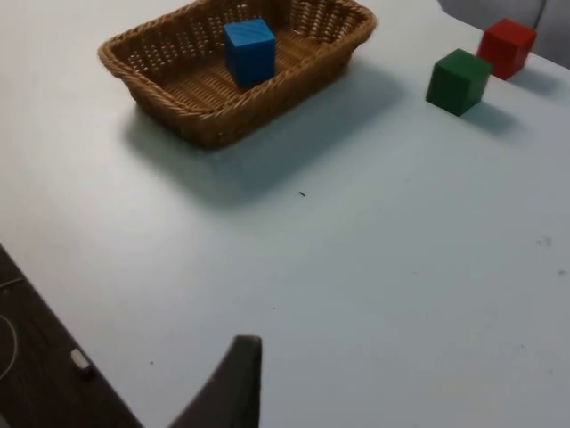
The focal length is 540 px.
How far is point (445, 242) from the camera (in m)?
0.510
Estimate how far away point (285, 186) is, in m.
0.557
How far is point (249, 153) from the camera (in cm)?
59.0
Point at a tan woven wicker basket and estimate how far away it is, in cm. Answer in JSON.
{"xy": [169, 58], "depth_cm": 66.8}
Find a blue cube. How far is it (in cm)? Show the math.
Location: (250, 40)
Edge pixels: (225, 54), (276, 51)
Size in the image = √((276 − 225)² + (54 − 51)²) = 51 px
True size ≈ 6.1 cm
Depth = focal length × true size / size in the image = 540 × 6.1 / 51 = 64.6 cm
